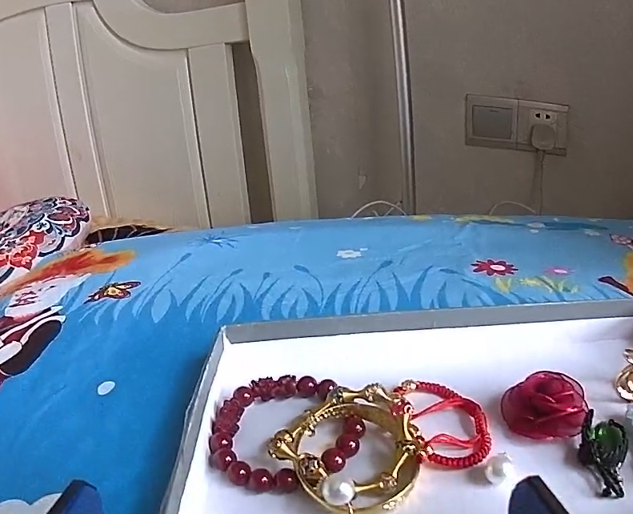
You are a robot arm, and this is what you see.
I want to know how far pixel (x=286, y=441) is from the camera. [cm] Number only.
22
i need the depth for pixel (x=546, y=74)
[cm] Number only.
72
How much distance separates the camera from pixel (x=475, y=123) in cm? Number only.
78
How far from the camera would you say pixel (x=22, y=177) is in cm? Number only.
100
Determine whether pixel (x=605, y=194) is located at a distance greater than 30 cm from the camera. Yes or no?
yes
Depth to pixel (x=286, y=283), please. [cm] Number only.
40
